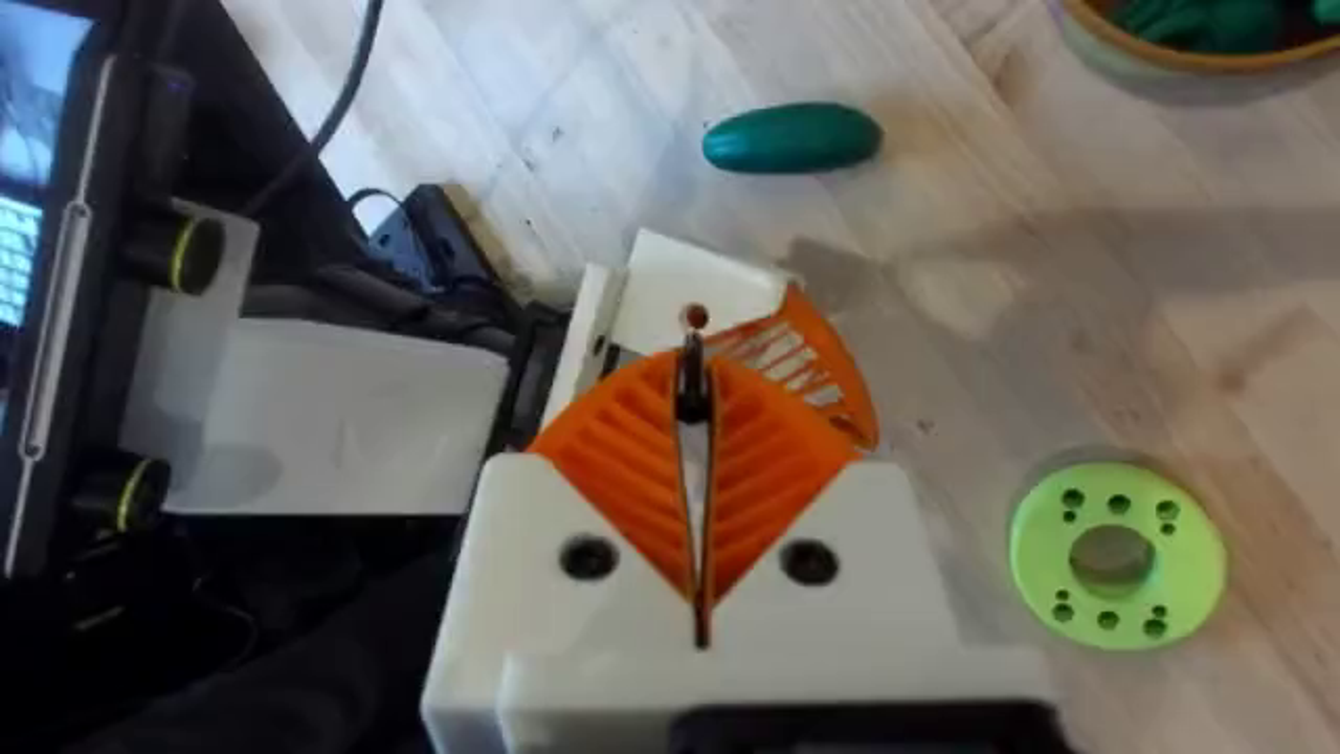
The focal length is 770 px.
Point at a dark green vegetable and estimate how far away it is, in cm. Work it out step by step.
Location: (807, 137)
Opposite edges: (704, 138), (880, 138)
Size in pixels = 880 − 704 = 176 px
Real size ≈ 8.9 cm
Distance from the camera = focal length × real size ÷ size in pixels = 770 × 8.9 ÷ 176 = 38.9 cm
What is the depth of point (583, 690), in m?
0.090
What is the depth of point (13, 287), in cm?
17.5
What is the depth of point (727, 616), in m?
0.107
